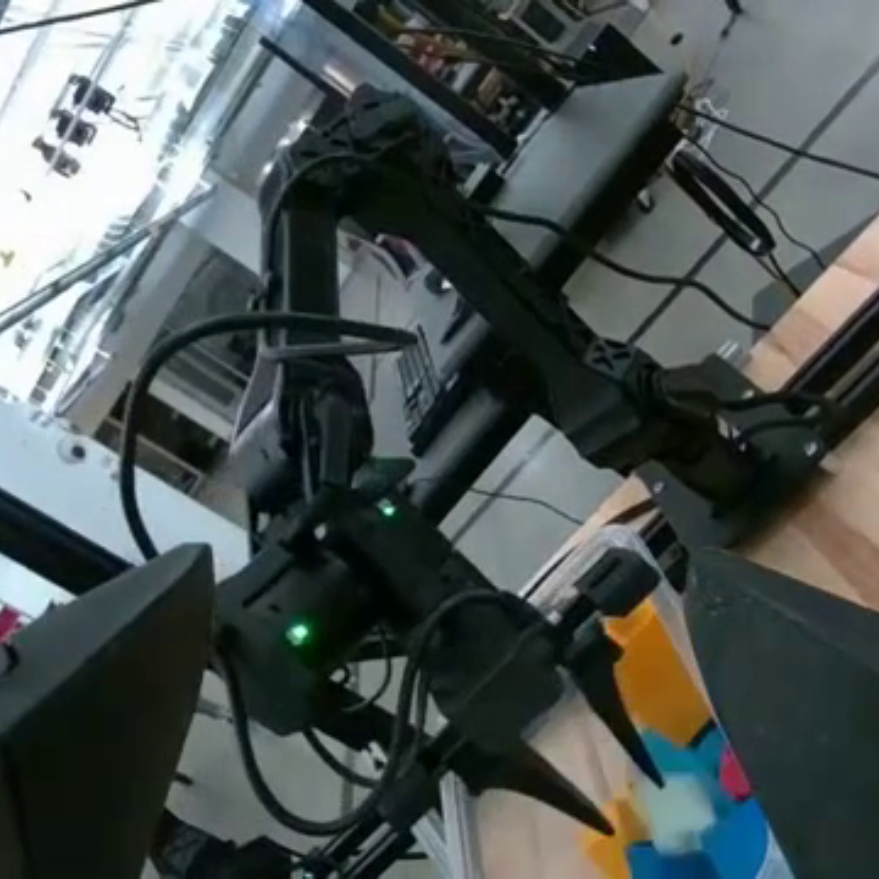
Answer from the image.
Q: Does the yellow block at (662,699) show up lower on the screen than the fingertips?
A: yes
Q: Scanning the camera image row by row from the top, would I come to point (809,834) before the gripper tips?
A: no
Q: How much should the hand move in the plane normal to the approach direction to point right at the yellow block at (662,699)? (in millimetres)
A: right: 162, down: 259
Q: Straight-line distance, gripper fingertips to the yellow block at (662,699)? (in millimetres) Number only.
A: 428
